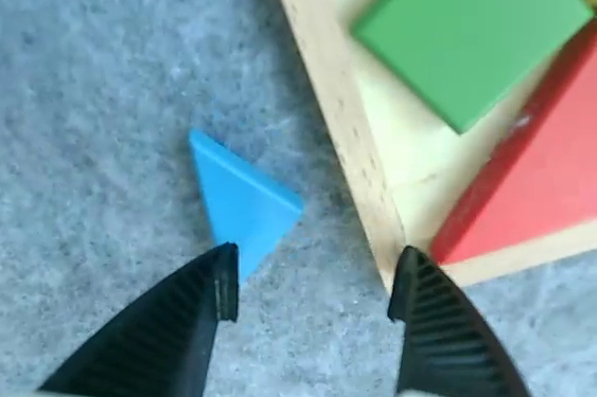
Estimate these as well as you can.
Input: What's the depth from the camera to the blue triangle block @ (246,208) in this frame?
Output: 11.7 cm.
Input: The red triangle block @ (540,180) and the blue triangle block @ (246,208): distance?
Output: 7.0 cm.
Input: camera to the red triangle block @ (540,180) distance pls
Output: 11.3 cm.
